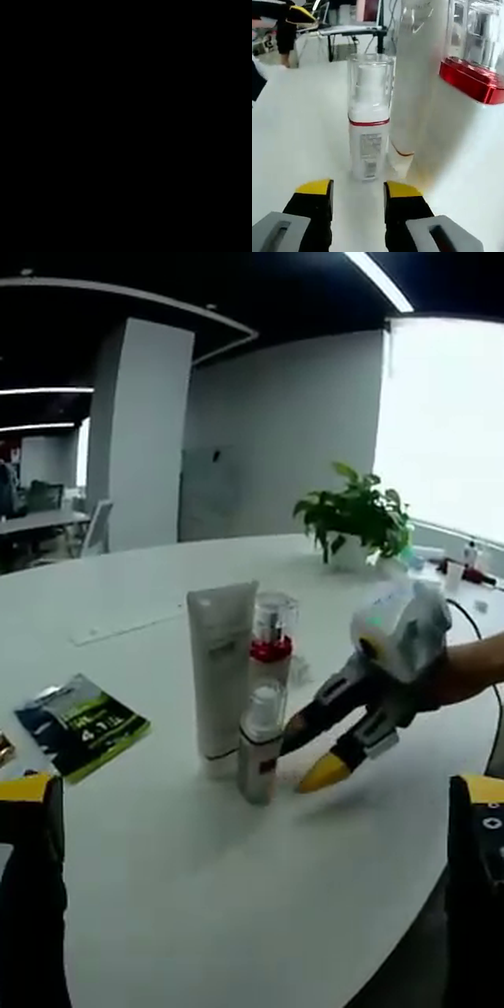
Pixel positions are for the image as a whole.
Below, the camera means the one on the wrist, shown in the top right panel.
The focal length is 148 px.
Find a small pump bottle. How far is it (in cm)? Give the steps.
Position in the image: (368, 118)
Opposite edges: (348, 117), (389, 117)
Size in the image = 389 − 348 = 41 px
True size ≈ 2.8 cm
Distance from the camera = focal length × true size ÷ size in the image = 148 × 2.8 ÷ 41 = 10.1 cm
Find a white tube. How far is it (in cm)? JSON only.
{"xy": [420, 64], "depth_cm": 9.0}
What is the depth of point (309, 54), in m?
1.65
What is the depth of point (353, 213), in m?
0.11
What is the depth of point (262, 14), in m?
0.16
